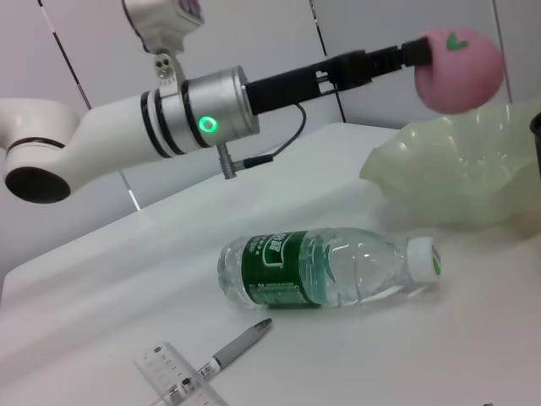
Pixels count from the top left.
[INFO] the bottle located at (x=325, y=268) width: 6.1 cm
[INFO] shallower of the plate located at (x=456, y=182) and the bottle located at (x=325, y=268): the bottle
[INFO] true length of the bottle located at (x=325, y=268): 18.1 cm
